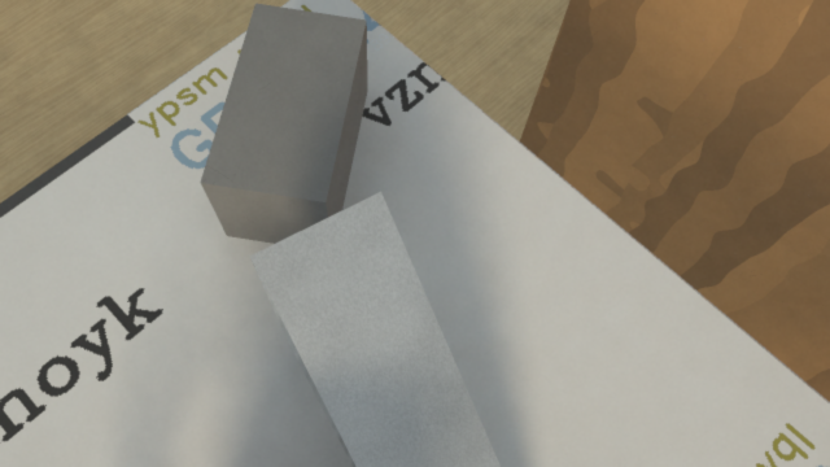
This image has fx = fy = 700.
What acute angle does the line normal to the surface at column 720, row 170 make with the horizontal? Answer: around 0 degrees
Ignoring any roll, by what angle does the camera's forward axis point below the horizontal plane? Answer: around 66 degrees
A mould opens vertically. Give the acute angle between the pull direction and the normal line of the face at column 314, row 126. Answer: around 0 degrees
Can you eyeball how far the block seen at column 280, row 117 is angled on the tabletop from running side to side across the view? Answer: around 82 degrees
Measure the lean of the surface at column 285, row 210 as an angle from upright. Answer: around 0 degrees
